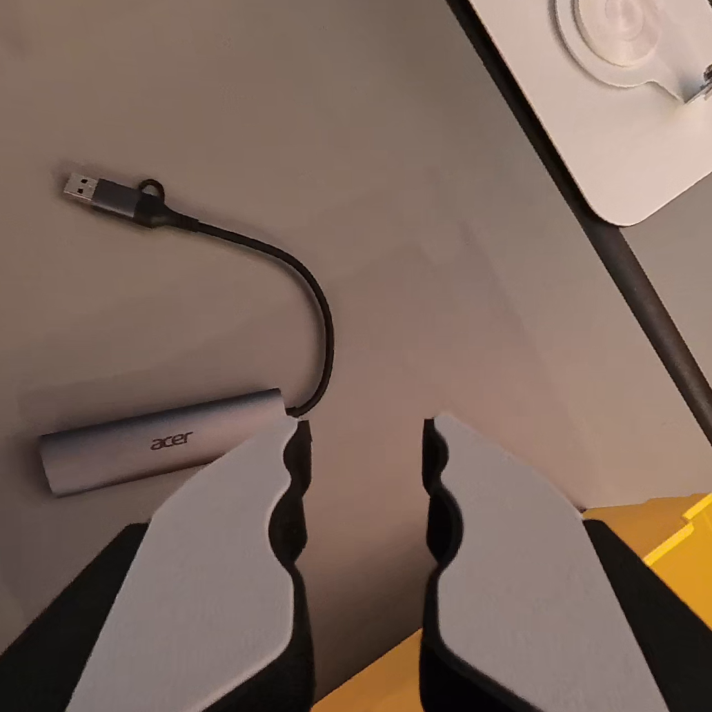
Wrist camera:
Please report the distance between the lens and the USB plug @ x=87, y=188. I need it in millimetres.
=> About 284 millimetres from the camera.
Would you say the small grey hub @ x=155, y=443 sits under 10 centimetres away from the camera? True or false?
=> False
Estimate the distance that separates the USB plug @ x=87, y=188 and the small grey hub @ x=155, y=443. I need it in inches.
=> About 4.9 inches, straight-line.
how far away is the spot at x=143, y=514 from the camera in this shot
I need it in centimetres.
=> Looks like 26.1 centimetres.
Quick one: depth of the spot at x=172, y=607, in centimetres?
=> The depth is 7.4 centimetres.
